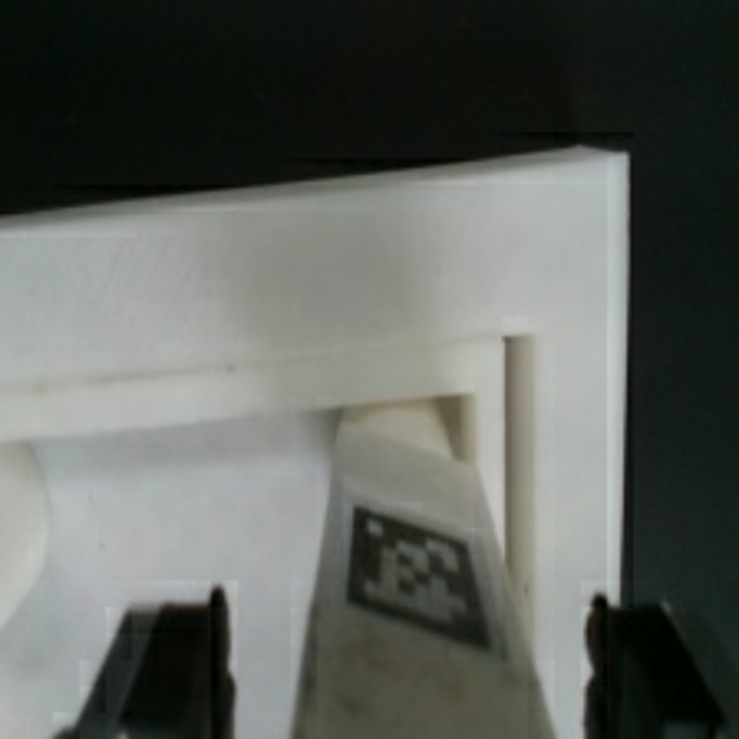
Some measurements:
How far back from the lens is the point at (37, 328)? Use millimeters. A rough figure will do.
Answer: 115
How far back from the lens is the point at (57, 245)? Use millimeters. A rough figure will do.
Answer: 112
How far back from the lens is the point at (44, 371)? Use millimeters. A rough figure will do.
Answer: 117
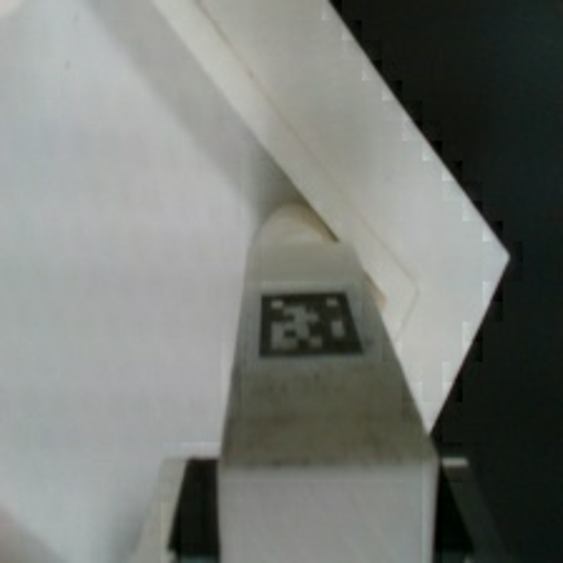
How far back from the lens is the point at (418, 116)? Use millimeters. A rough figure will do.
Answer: 137
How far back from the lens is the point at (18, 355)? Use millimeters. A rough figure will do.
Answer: 142
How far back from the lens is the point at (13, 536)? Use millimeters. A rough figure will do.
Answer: 154
